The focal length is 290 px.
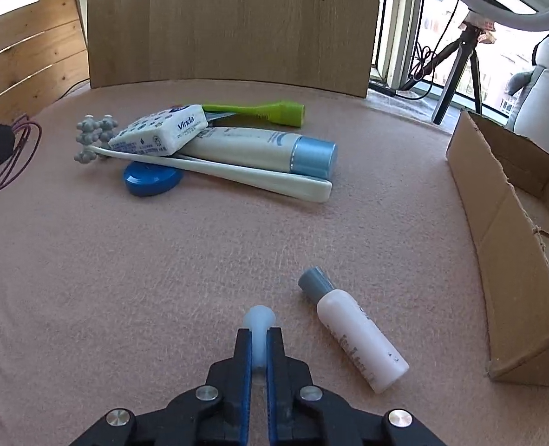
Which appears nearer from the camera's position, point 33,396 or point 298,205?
point 33,396

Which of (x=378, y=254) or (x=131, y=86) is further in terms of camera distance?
(x=131, y=86)

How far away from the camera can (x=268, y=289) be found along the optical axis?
147 millimetres

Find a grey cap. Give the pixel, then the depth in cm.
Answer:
[316,284], 13.4 cm

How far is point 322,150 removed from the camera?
0.199 meters

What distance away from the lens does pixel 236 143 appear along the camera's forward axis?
0.688 feet

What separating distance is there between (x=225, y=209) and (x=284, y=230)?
42 millimetres

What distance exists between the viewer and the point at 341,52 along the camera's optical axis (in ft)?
1.146

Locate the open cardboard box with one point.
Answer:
(536, 257)

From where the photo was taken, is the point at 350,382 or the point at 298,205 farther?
the point at 298,205

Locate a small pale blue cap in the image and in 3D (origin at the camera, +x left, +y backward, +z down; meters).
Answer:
[259, 324], at (0.006, -0.115, 0.043)

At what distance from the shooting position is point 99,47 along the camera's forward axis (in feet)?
1.325

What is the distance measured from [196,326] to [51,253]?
0.127 meters

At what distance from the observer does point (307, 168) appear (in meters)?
0.198

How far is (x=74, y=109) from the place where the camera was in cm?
37.8

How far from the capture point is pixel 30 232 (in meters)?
0.171

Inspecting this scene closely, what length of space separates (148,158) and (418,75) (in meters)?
0.438

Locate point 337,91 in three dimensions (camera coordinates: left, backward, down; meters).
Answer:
(-0.094, -0.385, -0.196)

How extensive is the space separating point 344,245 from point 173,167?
0.440ft

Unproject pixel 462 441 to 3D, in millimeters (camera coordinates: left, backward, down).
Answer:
(-96, -86, 101)
